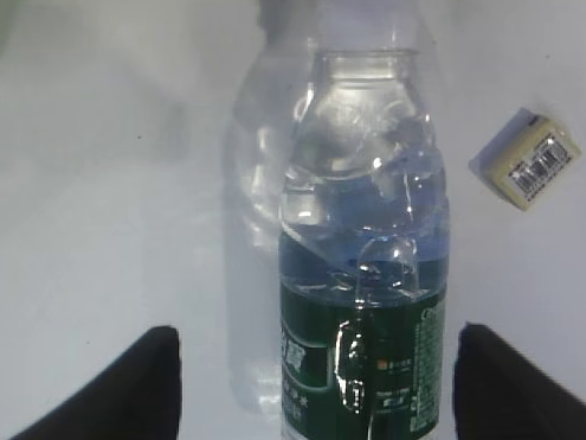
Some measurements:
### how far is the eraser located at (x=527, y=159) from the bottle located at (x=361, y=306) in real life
9.4 cm

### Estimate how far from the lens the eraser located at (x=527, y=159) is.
22.3 cm

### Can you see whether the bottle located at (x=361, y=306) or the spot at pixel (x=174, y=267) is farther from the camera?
the spot at pixel (x=174, y=267)

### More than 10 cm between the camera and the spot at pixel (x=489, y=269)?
yes

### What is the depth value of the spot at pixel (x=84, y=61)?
20.6 cm

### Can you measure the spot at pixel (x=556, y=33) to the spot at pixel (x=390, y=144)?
9.3 cm

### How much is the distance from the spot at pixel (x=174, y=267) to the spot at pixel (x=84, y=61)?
8.3 cm

